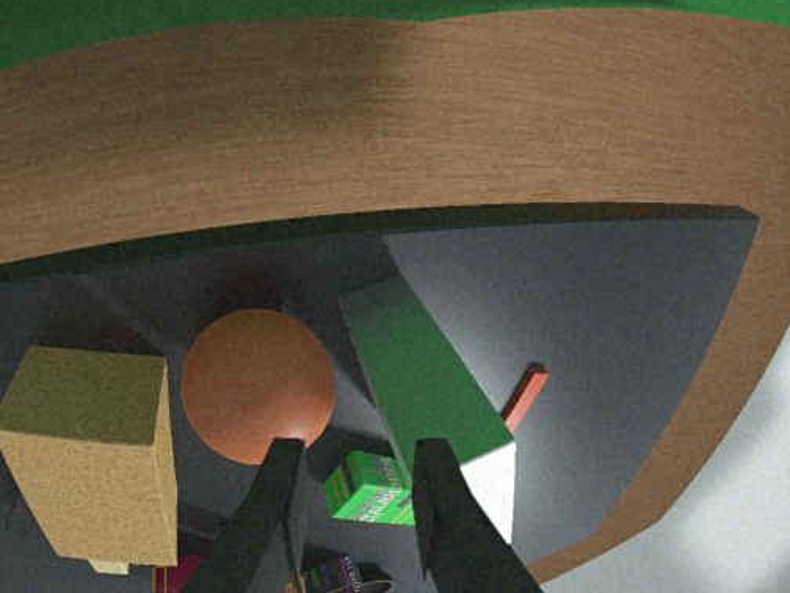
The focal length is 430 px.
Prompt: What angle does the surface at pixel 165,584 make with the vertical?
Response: about 0°

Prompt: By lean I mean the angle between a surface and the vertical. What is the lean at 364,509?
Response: about 90°

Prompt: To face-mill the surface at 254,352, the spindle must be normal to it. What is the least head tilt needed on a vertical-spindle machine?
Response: about 64°

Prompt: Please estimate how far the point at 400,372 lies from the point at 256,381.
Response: about 5.2 centimetres

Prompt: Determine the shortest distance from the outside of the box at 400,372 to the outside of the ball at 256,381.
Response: about 1.2 centimetres

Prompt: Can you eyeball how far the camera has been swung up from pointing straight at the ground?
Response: about 36°

